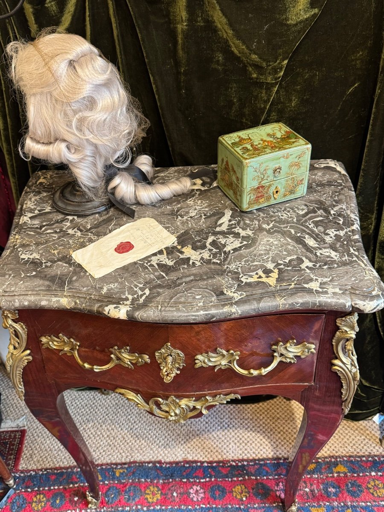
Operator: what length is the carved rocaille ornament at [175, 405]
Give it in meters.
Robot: 0.22 m
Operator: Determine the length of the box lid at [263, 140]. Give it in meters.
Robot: 0.16 m
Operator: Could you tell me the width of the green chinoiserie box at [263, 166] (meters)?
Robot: 0.14 m
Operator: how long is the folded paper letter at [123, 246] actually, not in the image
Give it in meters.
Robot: 0.16 m
